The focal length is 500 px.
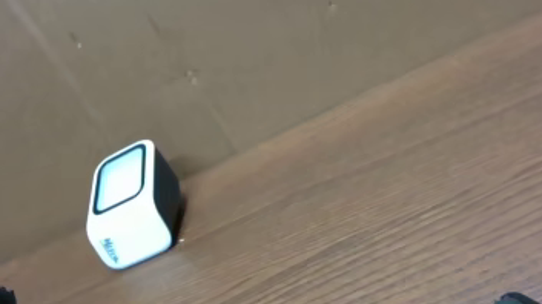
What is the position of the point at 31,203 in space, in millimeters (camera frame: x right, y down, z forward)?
(-356, 76, 728)

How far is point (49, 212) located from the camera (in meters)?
0.73

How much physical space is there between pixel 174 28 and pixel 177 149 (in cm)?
16.6

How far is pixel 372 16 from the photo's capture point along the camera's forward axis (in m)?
0.57

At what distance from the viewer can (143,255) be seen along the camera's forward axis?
541 millimetres

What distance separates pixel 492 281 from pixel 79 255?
0.52 metres

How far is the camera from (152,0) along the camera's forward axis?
22.66 inches

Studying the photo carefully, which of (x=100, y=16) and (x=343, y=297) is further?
(x=100, y=16)

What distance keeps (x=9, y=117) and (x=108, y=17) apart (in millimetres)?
208

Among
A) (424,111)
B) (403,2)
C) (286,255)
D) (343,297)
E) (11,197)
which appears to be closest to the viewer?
(343,297)

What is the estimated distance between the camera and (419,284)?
33.5 cm

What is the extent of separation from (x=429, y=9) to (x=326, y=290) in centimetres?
35.6

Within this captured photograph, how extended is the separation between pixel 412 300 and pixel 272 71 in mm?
355

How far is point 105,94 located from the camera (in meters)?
0.64

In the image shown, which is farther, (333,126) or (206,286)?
(333,126)

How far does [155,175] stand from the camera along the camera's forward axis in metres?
0.56

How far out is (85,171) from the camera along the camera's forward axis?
694 mm

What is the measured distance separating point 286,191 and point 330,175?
0.165ft

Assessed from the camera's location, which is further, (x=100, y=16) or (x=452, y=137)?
(x=100, y=16)

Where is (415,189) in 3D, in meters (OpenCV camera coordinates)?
(0.119, 0.031, 0.419)

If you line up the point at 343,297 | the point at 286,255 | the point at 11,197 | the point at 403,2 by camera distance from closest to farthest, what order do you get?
the point at 343,297 → the point at 286,255 → the point at 403,2 → the point at 11,197

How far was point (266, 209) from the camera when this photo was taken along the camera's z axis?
511 millimetres

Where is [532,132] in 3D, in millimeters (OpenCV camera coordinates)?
(208, -16, 403)
